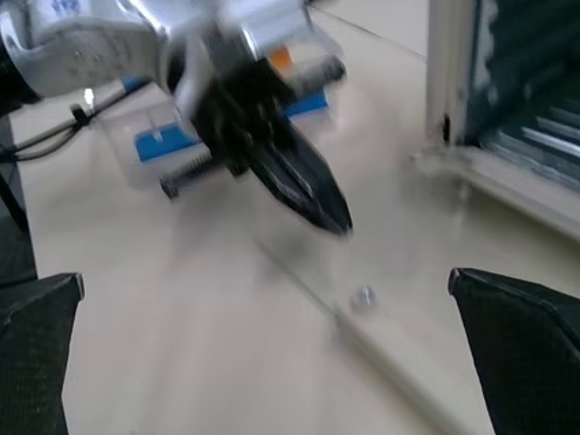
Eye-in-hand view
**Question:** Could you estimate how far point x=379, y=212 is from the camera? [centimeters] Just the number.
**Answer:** 35.3

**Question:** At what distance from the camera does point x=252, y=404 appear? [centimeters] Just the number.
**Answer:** 25.5

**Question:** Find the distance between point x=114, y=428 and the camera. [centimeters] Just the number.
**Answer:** 25.1

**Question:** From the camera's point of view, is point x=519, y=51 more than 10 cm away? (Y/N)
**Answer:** Y

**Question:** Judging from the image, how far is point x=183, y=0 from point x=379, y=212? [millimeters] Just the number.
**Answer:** 173

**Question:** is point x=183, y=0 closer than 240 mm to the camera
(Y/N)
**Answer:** N

